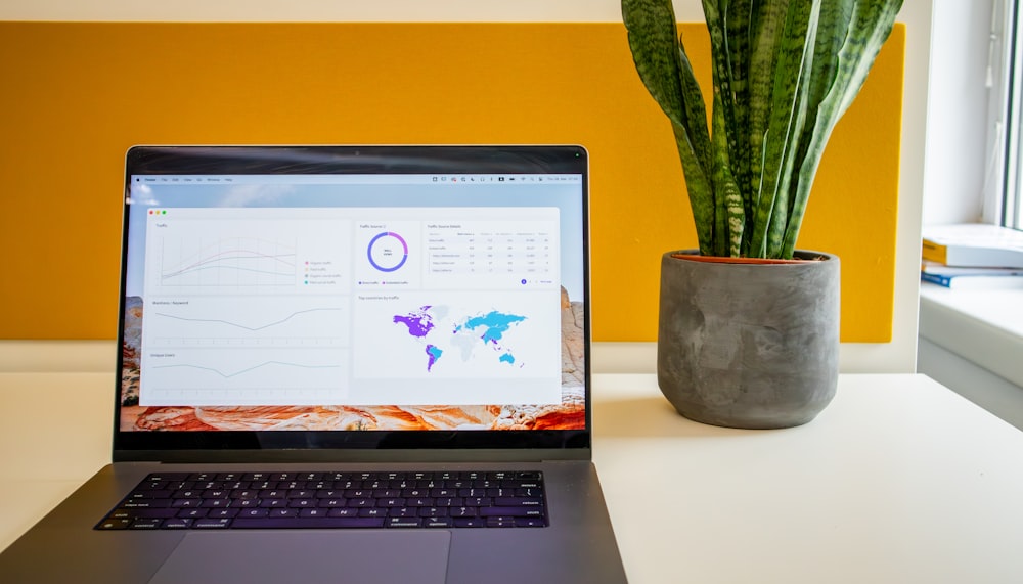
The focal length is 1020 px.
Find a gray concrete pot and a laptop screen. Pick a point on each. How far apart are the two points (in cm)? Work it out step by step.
Gray concrete pot: at (749, 340), depth ≈ 77.9 cm
Laptop screen: at (353, 298), depth ≈ 75.3 cm
Gap across the image ≈ 29.9 cm
Depth gap = 77.9 - 75.3 = 2.6 cm
Distance = √(gap across the image² + depth gap²) = √(29.9² + 2.6²) = 30.0 cm
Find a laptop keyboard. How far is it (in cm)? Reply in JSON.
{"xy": [335, 502], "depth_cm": 65.3}
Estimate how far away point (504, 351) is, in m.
0.750
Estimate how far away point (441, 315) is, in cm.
75.3
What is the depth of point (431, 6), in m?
0.940
